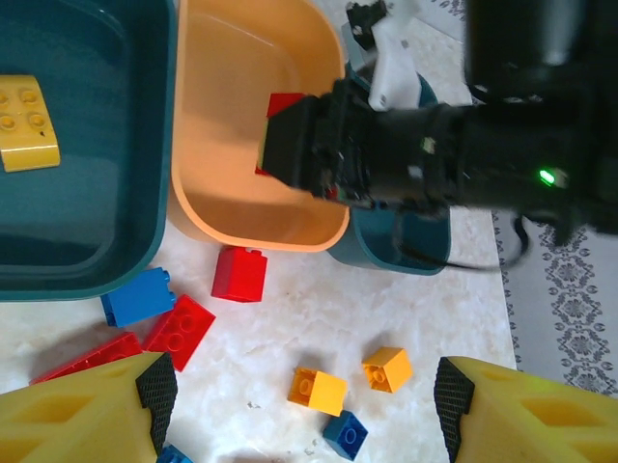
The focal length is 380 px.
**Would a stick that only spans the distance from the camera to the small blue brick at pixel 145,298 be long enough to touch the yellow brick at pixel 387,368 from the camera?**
no

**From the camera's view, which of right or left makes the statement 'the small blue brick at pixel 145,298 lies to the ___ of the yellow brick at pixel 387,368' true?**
left

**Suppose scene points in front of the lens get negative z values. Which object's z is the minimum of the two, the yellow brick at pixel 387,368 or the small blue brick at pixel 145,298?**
the yellow brick

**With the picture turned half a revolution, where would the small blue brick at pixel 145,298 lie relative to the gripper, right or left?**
right

